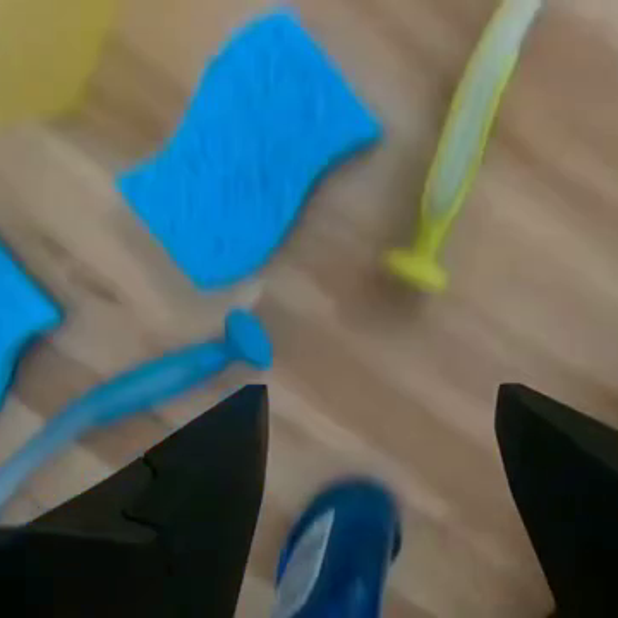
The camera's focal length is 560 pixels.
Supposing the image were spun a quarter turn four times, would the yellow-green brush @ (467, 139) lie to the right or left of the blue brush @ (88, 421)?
right

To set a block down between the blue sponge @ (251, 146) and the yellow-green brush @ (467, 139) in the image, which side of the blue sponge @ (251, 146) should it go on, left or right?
right

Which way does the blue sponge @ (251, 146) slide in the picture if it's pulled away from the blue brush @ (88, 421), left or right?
right

